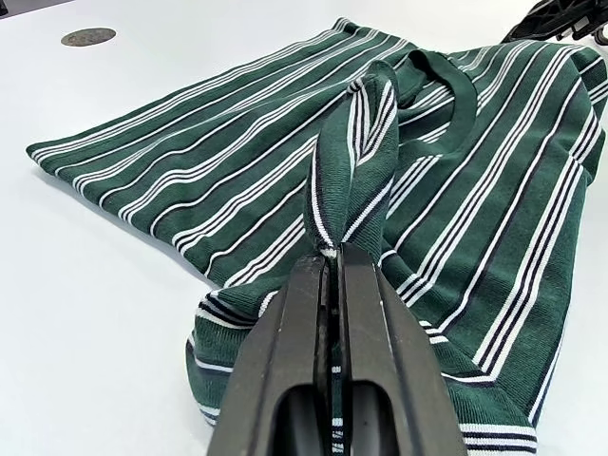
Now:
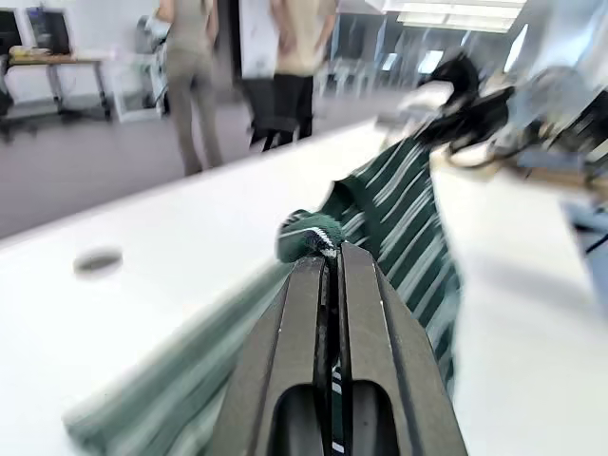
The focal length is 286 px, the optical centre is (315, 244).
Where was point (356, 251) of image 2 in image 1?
on the gripper
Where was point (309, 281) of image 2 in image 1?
on the gripper
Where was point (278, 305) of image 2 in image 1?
on the gripper
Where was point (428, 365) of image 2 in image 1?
on the gripper
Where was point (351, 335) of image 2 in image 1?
on the gripper
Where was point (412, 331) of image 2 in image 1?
on the gripper
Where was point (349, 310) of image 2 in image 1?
on the gripper
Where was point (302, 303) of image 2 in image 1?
on the gripper
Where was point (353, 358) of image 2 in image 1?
on the gripper
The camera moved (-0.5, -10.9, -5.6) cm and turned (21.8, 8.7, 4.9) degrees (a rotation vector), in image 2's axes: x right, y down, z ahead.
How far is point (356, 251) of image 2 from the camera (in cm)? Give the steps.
Match in image 1: it moves with the camera, so can't triangulate
Estimated depth ≈ 8.4 cm
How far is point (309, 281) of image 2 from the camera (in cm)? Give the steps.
Match in image 1: it moves with the camera, so can't triangulate
Estimated depth ≈ 7.6 cm
